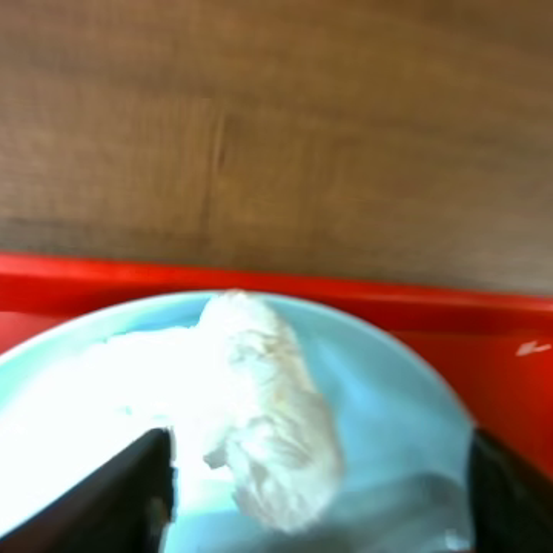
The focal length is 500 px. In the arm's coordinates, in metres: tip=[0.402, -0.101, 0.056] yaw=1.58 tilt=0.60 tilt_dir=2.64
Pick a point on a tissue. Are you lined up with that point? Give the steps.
Tissue: pixel (271, 403)
Where the gripper would land if it went straight down: (311, 448)
Gap right in the image ≈ -0.007 m
Gap up in the image ≈ 0.009 m
Image right, in the arm's axes = (cos(yaw), sin(yaw)) = (cos(1.58), sin(1.58)) = (-0.009, 1.000)
Image up, in the arm's axes = (-sin(yaw), cos(yaw)) = (-1.000, -0.009)
Move = gap right * image right + gap up * image up = -0.007 * (-0.009, 1.000) + 0.009 * (-1.000, -0.009) = (-0.009, -0.007) m
Goal = tip + move = (0.402, -0.101) + (-0.009, -0.007) = (0.393, -0.108) m
Distance to move = sqrt((-0.009)^2 + (-0.007)^2) = 0.011 m
Lined up (within 0.02 m)? 0.011 < 0.02, so yes
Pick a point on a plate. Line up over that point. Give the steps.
Plate: pixel (403, 418)
Where the gripper would land if it went straight down: (311, 448)
Gap right in the image ≈ 0.041 m
Gap up in the image ≈ -0.004 m
Image right, in the arm's axes = (cos(yaw), sin(yaw)) = (cos(1.58), sin(1.58)) = (-0.009, 1.000)
Image up, in the arm's axes = (-sin(yaw), cos(yaw)) = (-1.000, -0.009)
Move = gap right * image right + gap up * image up = 0.041 * (-0.009, 1.000) + (-0.004) * (-1.000, -0.009) = (0.004, 0.041) m
Goal = tip + move = (0.402, -0.101) + (0.004, 0.041) = (0.406, -0.060) m
Distance to move = sqrt(0.004^2 + 0.041^2) = 0.041 m
Lined up before moving (within 0.02 m)? 0.041 >= 0.02, so no
